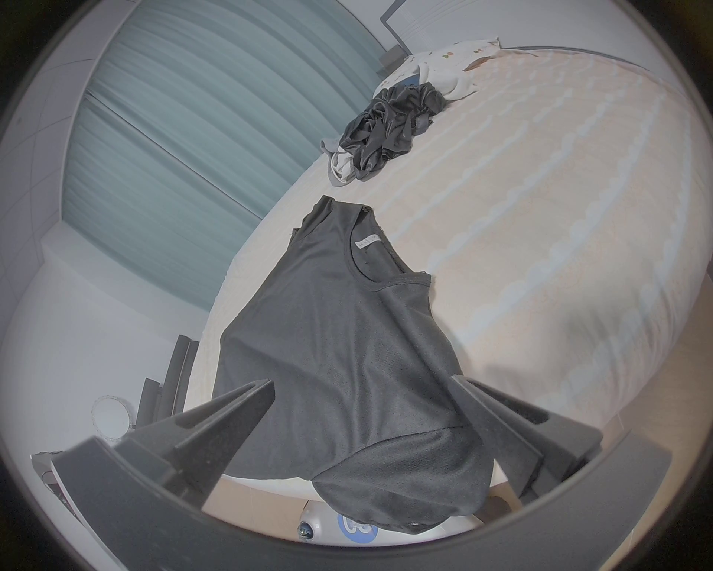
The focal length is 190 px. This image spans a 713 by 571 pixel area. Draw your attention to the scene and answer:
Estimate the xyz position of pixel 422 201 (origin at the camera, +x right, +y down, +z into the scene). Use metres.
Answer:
(0.089, -0.115, 0.241)

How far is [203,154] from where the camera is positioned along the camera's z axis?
1.09 meters

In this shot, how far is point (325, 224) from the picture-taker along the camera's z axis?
38.4 cm

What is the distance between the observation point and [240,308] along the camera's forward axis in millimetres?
579

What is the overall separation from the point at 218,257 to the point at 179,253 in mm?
459

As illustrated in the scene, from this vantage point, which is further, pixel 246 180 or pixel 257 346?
pixel 246 180

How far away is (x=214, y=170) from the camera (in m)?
1.21

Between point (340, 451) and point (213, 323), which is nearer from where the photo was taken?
point (340, 451)

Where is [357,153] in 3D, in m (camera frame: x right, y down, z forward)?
(0.003, -0.290, 0.372)

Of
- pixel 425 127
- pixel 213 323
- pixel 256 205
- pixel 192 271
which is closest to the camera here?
pixel 425 127

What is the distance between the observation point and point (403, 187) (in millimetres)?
285

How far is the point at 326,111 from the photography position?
1129mm

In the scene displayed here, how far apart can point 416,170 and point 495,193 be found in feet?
0.51

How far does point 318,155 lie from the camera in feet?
4.44

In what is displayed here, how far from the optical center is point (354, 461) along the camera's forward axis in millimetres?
127

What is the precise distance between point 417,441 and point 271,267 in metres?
0.54

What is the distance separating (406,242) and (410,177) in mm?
141

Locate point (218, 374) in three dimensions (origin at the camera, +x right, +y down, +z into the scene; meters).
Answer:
(-0.402, 0.256, 0.458)

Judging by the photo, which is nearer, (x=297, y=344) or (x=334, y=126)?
(x=297, y=344)

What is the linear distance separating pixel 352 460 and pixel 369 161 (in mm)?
473

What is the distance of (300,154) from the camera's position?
1.32m

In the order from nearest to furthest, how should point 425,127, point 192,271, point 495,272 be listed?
point 495,272
point 425,127
point 192,271

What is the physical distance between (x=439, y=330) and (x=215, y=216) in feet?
6.63
